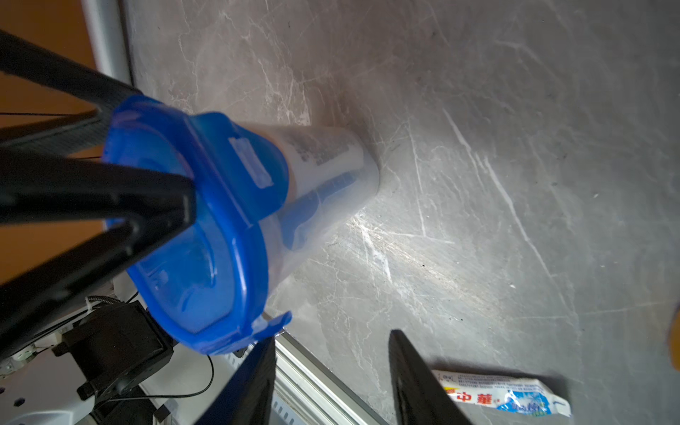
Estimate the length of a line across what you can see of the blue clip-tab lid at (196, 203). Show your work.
True size ≈ 7.9 cm
Edges: (195, 115), (199, 351)
Apparent size = √((199 − 195)² + (351 − 115)²) = 236 px
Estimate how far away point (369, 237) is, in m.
0.210
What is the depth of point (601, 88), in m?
0.124
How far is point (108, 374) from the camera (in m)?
0.252
